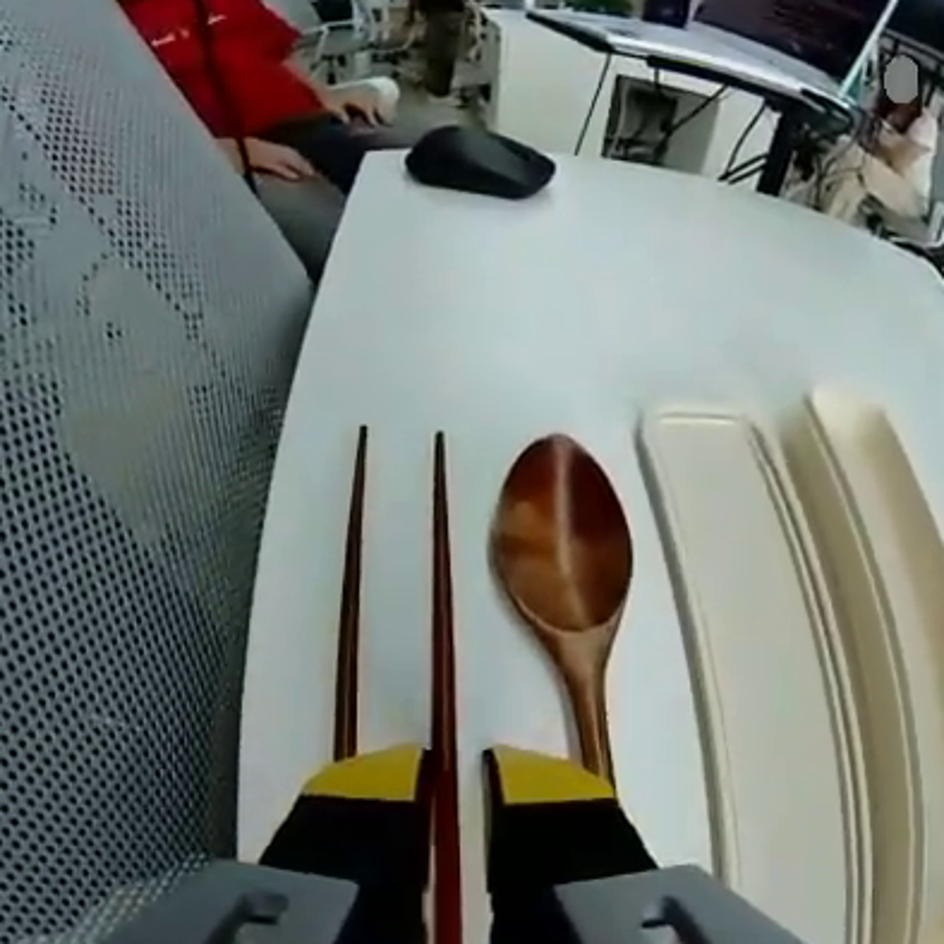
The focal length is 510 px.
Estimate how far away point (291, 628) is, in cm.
14.1
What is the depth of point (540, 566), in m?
0.14
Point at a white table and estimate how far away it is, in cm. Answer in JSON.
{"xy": [614, 276], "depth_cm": 22.7}
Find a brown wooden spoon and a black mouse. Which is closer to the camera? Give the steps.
Brown wooden spoon: at (561, 540), depth ≈ 13.9 cm
Black mouse: at (482, 159), depth ≈ 26.0 cm
Comparison: 13.9 < 26.0
Closer: brown wooden spoon
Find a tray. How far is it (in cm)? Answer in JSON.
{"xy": [746, 660], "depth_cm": 13.3}
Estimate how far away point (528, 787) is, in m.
0.09
